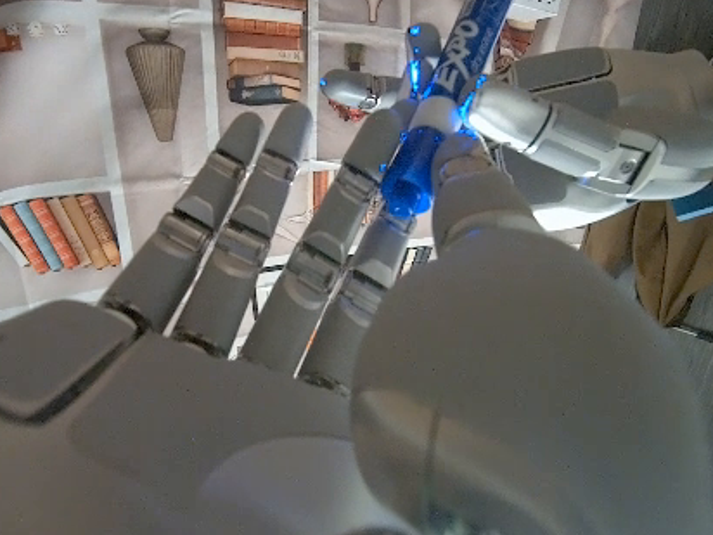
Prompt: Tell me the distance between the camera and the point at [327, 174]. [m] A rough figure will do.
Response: 0.69 metres.

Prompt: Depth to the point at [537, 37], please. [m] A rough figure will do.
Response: 0.81 metres.

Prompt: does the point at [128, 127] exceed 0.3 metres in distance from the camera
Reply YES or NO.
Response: YES.

